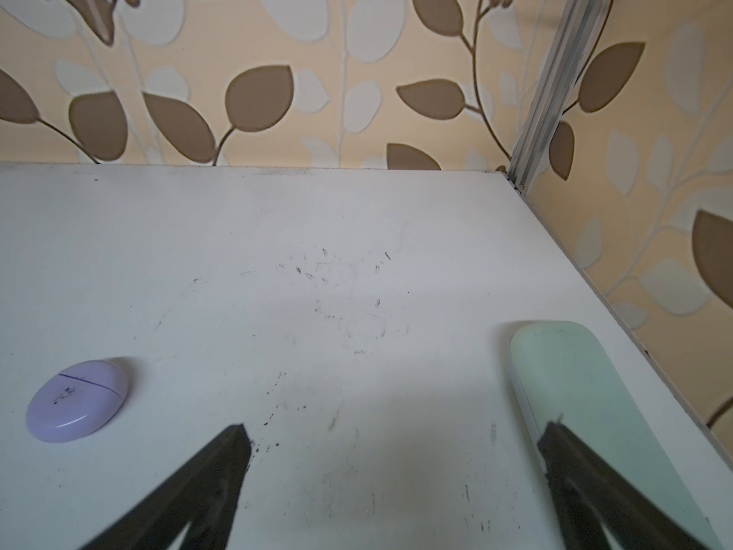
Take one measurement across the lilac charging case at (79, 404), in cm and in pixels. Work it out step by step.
Real size ≈ 4.7 cm
Edges: (60, 372), (96, 431)
Apparent size = √((96 - 60)² + (431 - 372)²) = 69 px
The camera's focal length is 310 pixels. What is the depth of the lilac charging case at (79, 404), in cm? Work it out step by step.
Distance = focal length × real size / apparent size = 310 × 4.7 / 69 = 21.1 cm
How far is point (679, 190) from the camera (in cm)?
32.6
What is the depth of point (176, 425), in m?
0.211
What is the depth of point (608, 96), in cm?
40.7
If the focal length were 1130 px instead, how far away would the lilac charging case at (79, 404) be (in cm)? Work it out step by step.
Distance = focal length × real size / apparent size = 1130 × 4.7 / 69 = 77.0 cm
